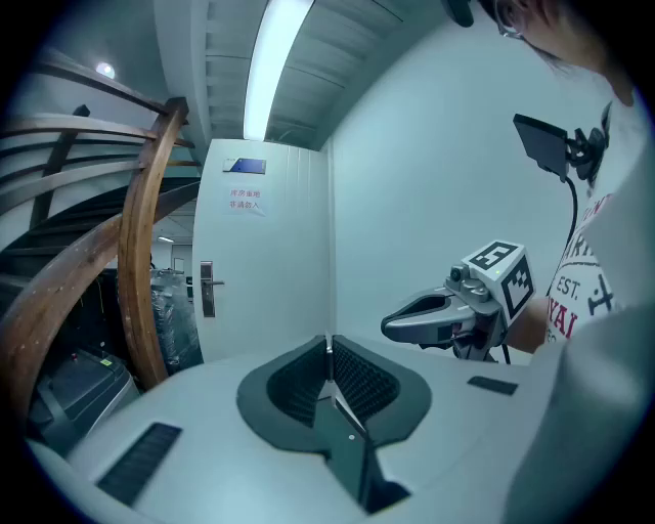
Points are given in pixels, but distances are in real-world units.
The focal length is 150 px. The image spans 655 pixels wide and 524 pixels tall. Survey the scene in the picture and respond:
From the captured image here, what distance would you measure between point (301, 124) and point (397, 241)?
5.415ft

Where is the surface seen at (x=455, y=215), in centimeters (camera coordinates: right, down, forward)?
(45.1, -16.6, 44.5)

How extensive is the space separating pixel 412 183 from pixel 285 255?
0.837 m

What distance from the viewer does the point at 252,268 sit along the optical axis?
36.43 inches

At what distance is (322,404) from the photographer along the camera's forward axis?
1017 millimetres

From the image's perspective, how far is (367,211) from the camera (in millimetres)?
819

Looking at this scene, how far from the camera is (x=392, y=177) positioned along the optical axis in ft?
2.192

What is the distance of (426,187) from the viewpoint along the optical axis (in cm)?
53.2

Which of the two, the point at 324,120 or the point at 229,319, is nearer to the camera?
the point at 229,319

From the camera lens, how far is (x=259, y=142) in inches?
37.49

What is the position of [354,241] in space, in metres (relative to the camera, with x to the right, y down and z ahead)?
(0.159, -0.128, 0.916)

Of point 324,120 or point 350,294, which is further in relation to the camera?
point 324,120

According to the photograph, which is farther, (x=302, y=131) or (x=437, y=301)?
(x=302, y=131)

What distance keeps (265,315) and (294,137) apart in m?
1.848

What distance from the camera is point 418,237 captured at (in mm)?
579

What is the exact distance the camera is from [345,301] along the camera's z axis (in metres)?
0.993

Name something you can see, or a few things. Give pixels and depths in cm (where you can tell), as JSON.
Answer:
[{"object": "paper notice", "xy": [246, 200], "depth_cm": 92.0}, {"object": "key", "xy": [330, 352]}, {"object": "white door", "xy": [268, 256], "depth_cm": 96.9}]

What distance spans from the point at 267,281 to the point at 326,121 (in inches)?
60.45
